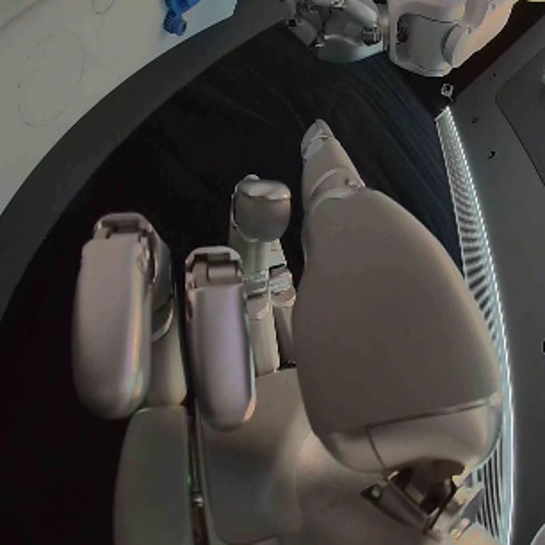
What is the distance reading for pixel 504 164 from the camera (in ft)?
3.967

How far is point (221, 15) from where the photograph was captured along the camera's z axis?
0.933 ft

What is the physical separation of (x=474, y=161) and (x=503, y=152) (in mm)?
288

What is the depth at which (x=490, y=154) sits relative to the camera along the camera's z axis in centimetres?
135.2

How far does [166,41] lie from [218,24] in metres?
0.147

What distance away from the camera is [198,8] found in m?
0.225

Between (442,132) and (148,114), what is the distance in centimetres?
273.6

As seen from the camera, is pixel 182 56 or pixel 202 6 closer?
pixel 202 6

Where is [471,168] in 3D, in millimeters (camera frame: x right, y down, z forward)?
(1730, -690, 1535)

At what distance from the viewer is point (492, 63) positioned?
143.8 centimetres

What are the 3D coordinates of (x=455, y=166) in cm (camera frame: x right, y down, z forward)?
(167.2, -74.8, 168.7)

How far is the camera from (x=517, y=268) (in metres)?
0.996

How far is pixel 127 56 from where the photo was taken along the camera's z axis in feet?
0.598

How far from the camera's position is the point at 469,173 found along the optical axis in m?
1.538

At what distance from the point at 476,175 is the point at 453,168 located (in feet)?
0.905

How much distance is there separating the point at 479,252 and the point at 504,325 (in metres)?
0.482

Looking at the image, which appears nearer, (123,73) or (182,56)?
(123,73)

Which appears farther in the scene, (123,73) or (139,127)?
(139,127)

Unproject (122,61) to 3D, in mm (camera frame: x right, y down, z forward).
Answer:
(-161, -158, 180)

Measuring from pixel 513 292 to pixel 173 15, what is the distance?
1.800m

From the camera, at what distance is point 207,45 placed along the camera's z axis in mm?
337
